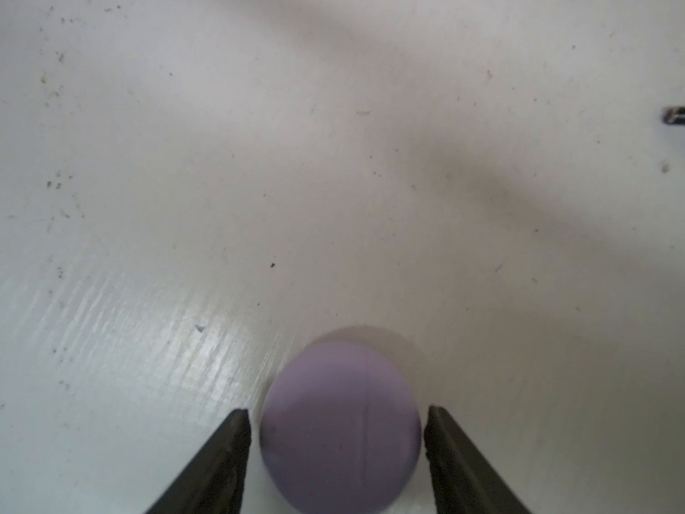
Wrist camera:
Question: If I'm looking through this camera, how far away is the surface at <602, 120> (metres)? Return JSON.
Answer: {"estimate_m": 0.114}

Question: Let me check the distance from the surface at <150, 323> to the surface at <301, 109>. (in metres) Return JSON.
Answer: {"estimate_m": 0.087}

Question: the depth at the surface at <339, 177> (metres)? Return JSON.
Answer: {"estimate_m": 0.108}

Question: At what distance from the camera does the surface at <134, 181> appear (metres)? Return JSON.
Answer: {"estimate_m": 0.103}

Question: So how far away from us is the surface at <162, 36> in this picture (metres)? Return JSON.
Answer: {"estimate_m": 0.105}

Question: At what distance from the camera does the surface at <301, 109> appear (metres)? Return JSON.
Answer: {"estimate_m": 0.107}

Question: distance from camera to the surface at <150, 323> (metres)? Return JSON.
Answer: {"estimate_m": 0.103}

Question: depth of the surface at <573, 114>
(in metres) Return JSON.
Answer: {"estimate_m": 0.114}

